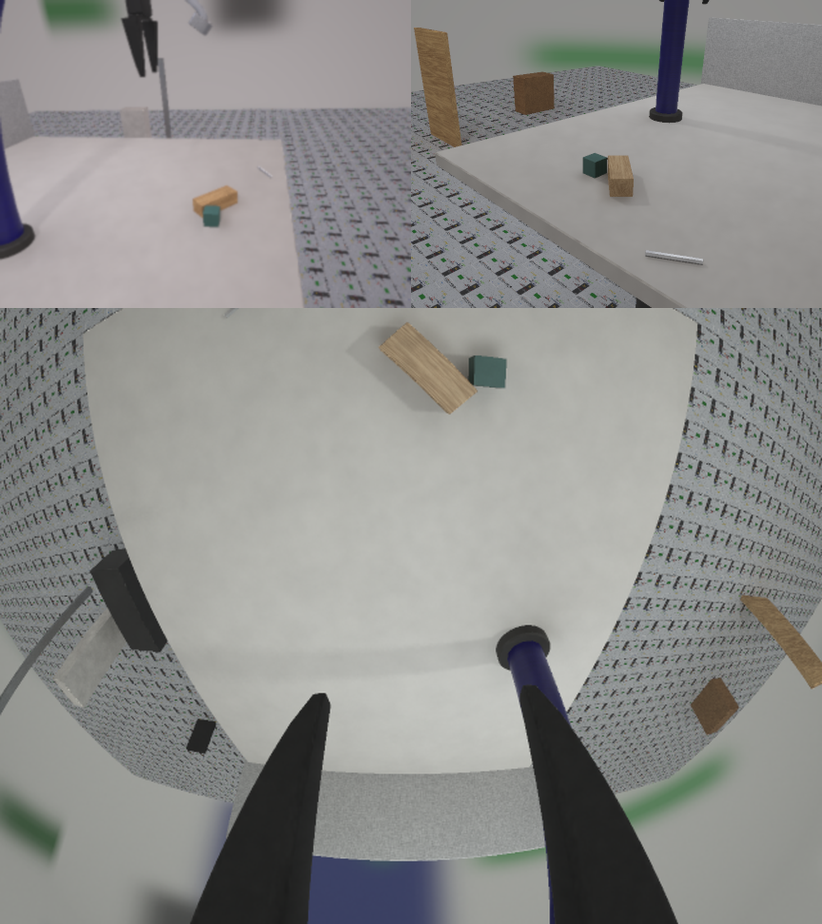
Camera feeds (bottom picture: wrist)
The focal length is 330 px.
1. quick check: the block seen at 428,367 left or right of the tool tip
right
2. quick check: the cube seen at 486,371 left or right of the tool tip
right
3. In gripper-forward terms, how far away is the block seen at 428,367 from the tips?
26.5 cm
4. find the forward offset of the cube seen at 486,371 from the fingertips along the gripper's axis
26.7 cm
